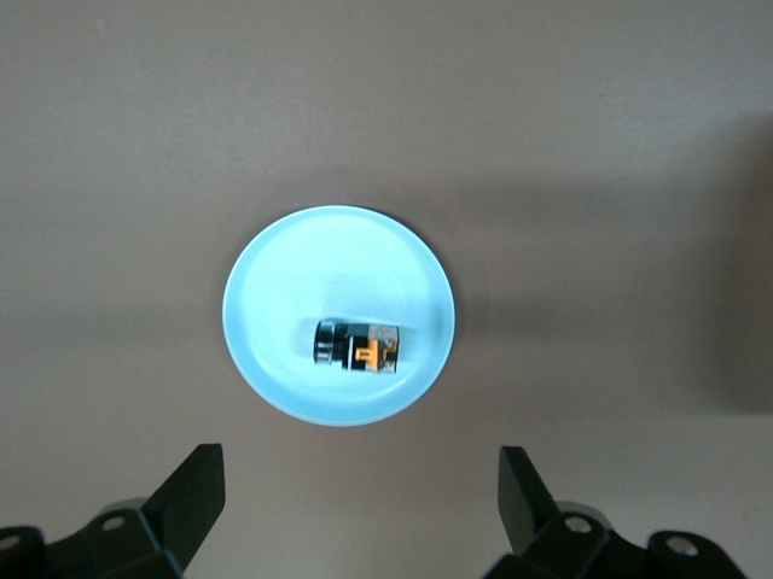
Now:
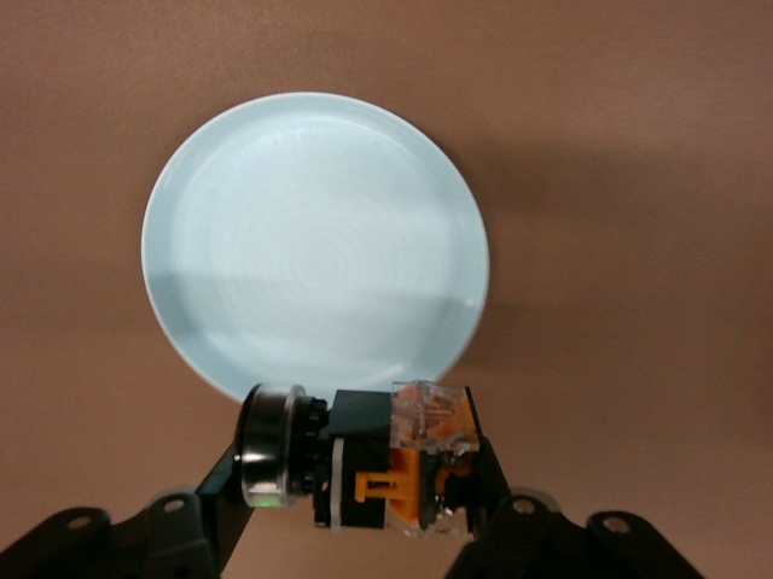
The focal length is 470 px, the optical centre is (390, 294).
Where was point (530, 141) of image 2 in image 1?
[472, 218]
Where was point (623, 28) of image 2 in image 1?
[520, 143]
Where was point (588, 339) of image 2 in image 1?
[537, 348]
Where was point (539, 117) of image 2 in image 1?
[475, 203]
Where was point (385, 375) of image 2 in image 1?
[394, 389]
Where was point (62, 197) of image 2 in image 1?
[167, 287]
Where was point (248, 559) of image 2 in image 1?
[305, 546]
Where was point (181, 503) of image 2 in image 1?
on the gripper
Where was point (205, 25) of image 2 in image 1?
[255, 172]
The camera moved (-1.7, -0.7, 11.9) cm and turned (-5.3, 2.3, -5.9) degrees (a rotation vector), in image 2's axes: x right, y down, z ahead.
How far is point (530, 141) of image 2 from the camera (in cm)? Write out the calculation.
Match in image 1: (472, 218)
Lens distortion: small
Corrected for the turn = (472, 218) rotated by (5.3, -2.3, 5.9) degrees = (464, 181)
Disparity in x = 464 − 530 = -66 px
Pixels from centre = 464 − 390 = 74 px
Depth = (focal length × move right − pixels from centre × move ahead) ÷ disparity = (470 × (-1.7) − 74 × 11.9) ÷ (-66) = (-799 − 880.6) ÷ (-66) = -1679.6 ÷ (-66) = 25.4 cm
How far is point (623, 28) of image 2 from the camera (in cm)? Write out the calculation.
Match in image 1: (520, 143)
Lens distortion: small
Corrected for the turn = (520, 143) rotated by (5.3, -2.3, 5.9) degrees = (521, 109)
Disparity in x = 521 − 623 = -102 px
Pixels from centre = 521 − 390 = 131 px
Depth = (focal length × move right − pixels from centre × move ahead) ÷ disparity = (470 × (-1.7) − 131 × 11.9) ÷ (-102) = (-799 − 1558.9) ÷ (-102) = -2357.9 ÷ (-102) = 23.1 cm
